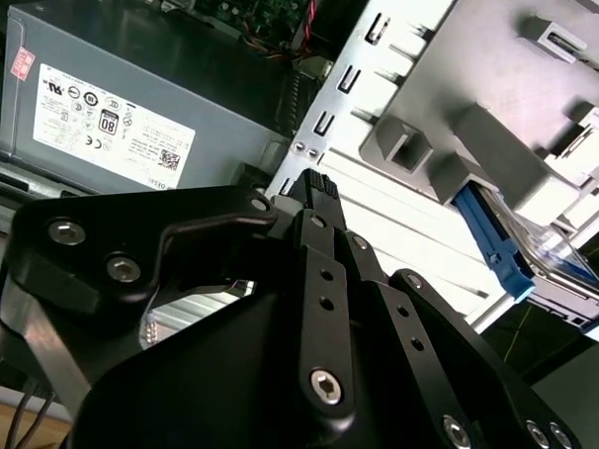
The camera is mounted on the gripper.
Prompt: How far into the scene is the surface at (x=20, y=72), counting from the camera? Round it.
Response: 18 cm

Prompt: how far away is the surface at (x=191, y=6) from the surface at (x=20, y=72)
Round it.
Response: 13 cm

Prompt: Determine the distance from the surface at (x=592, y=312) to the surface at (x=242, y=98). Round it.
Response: 27 cm

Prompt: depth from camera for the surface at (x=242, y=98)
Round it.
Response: 21 cm

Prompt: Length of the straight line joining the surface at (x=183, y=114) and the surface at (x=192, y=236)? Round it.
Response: 12 cm

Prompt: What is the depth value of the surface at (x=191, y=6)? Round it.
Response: 27 cm

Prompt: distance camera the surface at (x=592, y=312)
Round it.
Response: 26 cm

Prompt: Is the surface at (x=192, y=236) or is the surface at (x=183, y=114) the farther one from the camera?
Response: the surface at (x=183, y=114)

